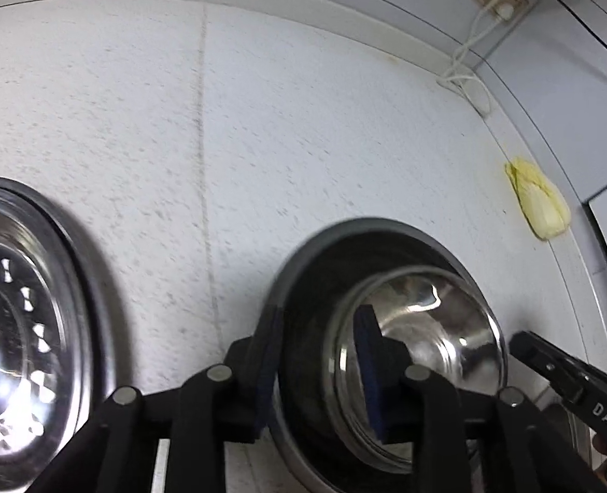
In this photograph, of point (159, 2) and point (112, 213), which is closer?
point (112, 213)

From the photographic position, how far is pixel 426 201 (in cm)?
31.0

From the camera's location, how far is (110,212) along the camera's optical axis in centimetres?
17.4

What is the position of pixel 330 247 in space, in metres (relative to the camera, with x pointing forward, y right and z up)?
(0.165, 0.014, 0.000)

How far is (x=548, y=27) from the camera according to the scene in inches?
14.22

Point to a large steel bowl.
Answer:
[318, 451]

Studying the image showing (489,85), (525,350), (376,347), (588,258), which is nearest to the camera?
(376,347)

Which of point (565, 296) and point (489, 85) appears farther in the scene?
point (489, 85)

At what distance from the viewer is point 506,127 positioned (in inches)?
19.42

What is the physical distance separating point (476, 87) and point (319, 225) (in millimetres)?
558

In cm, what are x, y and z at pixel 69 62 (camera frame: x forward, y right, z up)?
(20.1, -22.6, 16.9)

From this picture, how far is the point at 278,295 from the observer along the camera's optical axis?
141 mm

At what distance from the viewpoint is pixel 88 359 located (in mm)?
117

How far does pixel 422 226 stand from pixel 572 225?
359mm

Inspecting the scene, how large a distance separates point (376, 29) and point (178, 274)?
19.20 inches

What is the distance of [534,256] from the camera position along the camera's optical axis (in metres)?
0.380

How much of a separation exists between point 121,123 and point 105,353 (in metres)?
0.170

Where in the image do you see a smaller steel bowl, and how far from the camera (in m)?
(432, 337), 0.186 m

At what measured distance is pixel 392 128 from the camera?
0.348m
